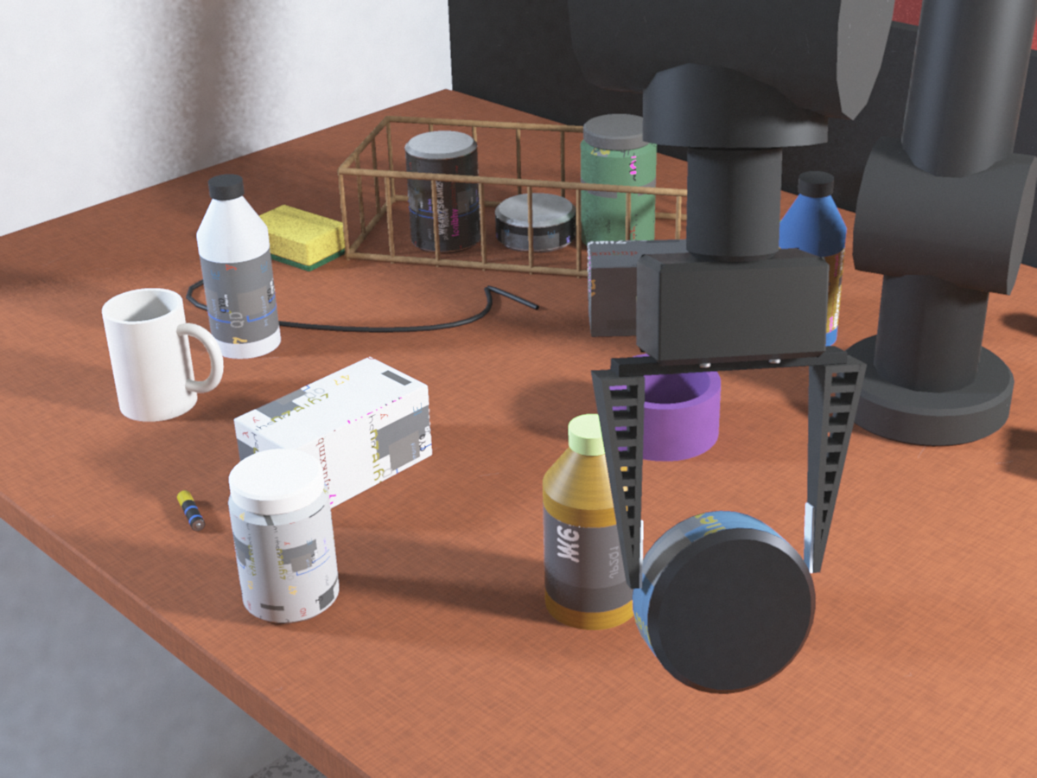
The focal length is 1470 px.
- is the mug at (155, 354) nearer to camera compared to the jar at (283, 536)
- No
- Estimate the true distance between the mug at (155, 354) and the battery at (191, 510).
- 0.17 m
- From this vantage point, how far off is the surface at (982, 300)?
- 1.15 m
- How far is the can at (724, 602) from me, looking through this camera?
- 0.70 m
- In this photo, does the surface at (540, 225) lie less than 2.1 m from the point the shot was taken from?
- Yes
